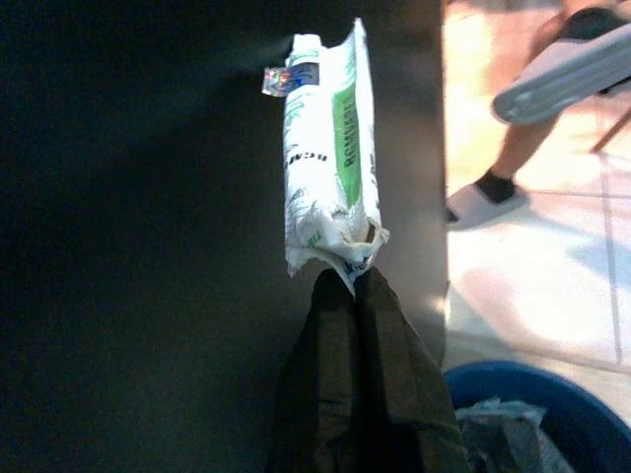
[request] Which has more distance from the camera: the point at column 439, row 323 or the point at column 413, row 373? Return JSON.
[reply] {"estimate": "point at column 439, row 323"}
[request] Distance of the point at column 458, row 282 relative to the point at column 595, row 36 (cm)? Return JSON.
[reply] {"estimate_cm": 54.0}
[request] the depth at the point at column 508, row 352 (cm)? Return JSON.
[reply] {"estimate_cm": 81.9}
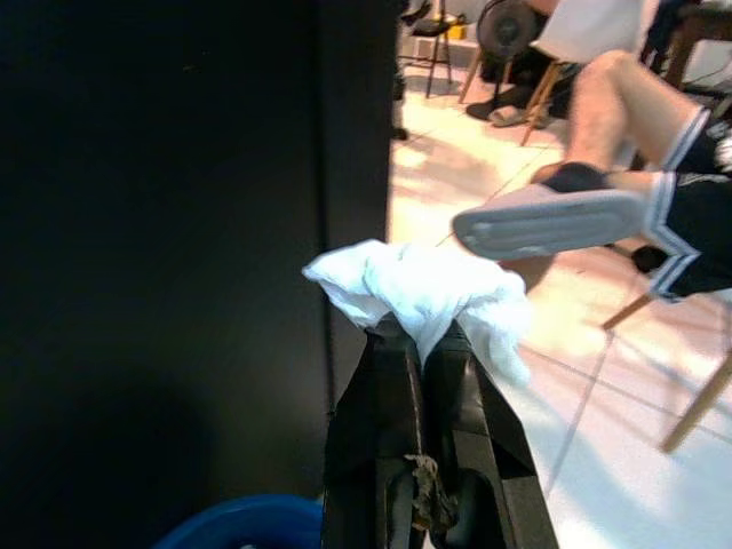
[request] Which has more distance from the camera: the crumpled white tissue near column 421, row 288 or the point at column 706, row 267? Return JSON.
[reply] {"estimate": "point at column 706, row 267"}
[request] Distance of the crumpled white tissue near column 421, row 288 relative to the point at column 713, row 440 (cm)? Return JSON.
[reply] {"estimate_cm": 115.6}
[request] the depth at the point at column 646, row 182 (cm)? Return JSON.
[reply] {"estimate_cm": 76.6}
